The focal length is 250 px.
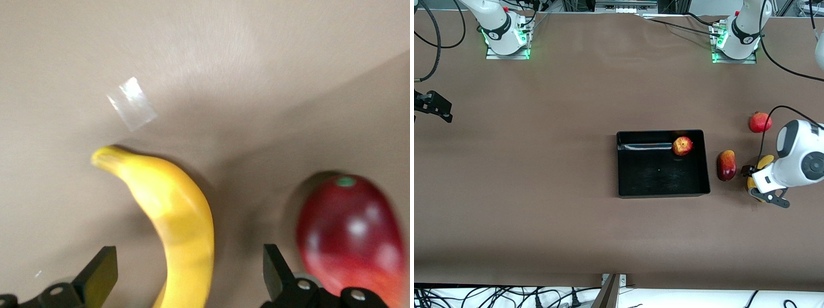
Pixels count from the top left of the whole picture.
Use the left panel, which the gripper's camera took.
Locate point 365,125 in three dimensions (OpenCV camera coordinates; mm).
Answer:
(112, -22, 174)

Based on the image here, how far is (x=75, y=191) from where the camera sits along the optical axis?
0.19 m

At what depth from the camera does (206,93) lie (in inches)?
6.61

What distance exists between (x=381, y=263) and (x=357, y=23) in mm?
146

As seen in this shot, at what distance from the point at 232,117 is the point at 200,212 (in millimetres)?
68

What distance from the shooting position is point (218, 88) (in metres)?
0.17

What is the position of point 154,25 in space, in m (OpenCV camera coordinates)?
(-0.034, -0.083, 0.157)

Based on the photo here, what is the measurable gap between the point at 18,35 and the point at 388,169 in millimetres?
270

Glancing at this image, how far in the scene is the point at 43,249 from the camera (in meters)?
0.20

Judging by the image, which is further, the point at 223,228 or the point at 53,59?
the point at 223,228

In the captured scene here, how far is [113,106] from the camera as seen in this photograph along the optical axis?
17.0 cm

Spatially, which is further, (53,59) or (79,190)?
(79,190)

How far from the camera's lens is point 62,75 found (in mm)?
164

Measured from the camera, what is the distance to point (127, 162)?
16.5 centimetres

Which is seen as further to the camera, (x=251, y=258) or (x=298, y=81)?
(x=251, y=258)

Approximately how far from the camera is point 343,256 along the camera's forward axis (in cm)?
14.1

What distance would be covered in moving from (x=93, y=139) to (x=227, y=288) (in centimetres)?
16.1
